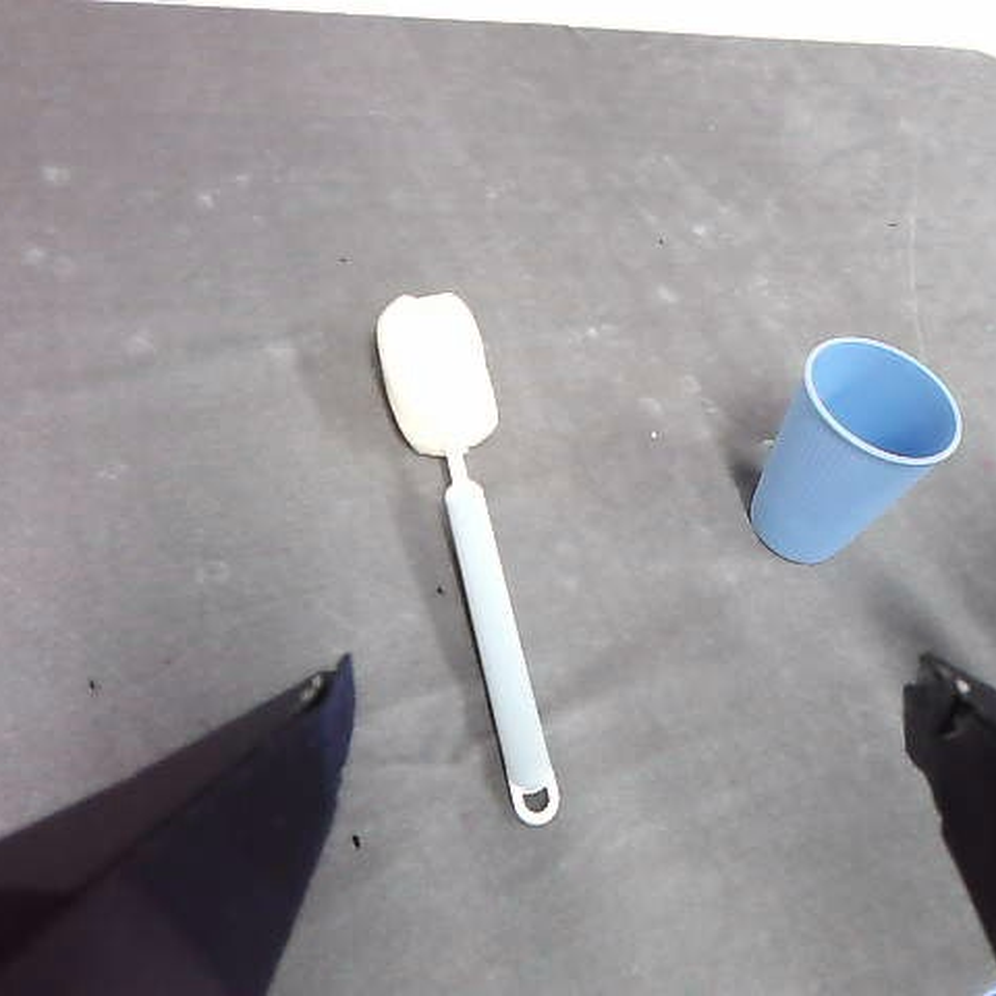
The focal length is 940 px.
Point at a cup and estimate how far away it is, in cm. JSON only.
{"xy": [851, 449], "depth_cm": 43.2}
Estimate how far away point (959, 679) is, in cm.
12.1
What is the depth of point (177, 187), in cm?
57.1
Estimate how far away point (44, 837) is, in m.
0.084
